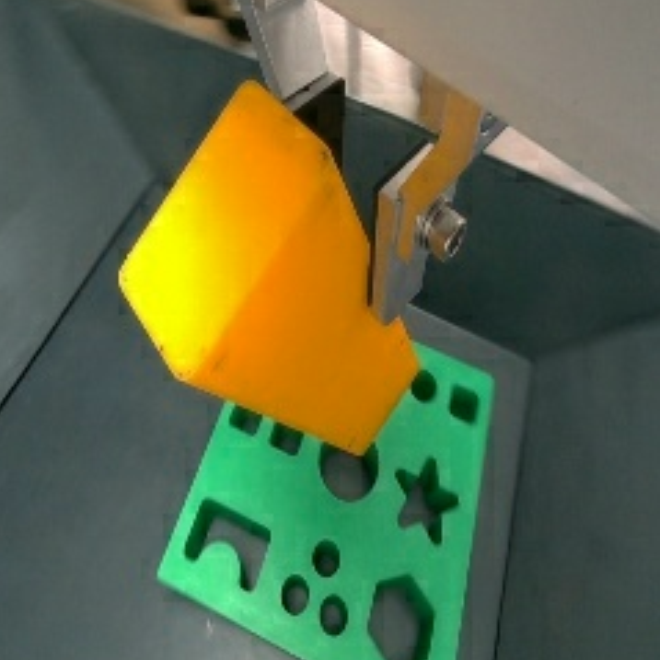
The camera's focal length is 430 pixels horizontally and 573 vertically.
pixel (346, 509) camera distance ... 14.1 inches
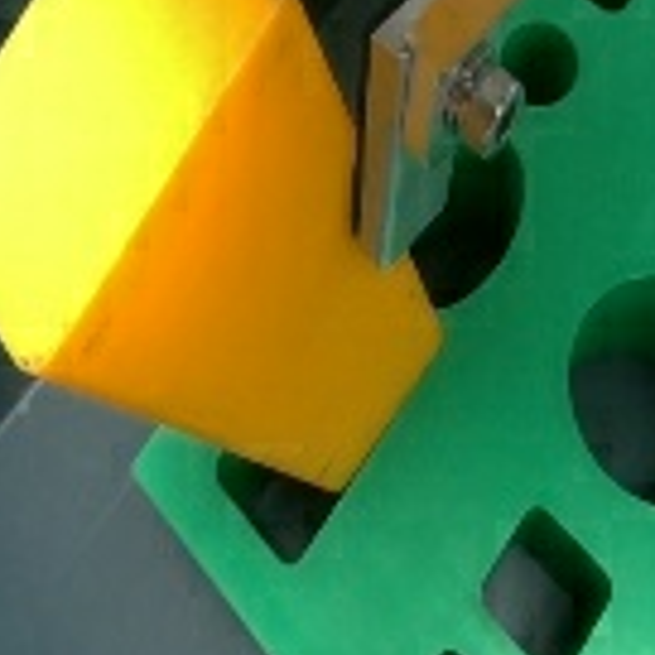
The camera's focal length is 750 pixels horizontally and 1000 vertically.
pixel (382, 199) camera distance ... 5.5 inches
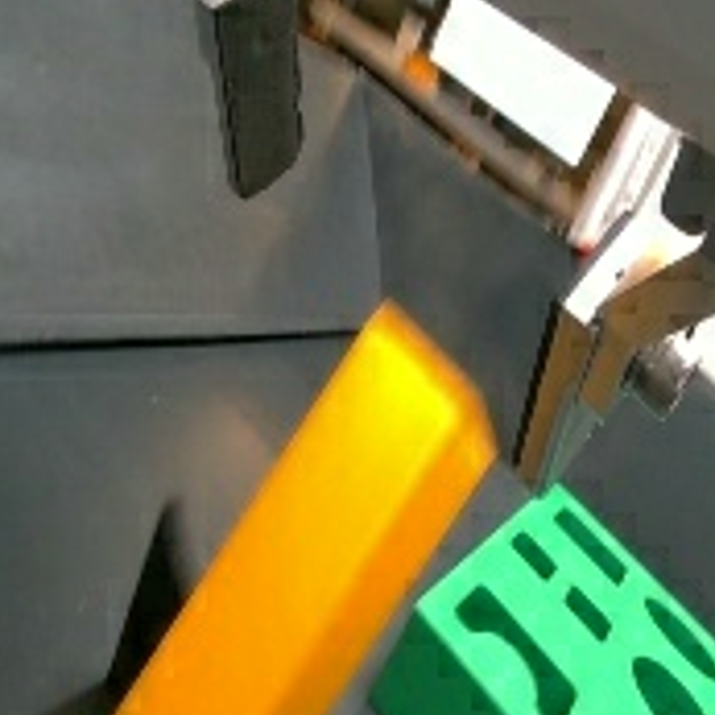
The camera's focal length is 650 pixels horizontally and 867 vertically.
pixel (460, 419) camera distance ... 6.1 inches
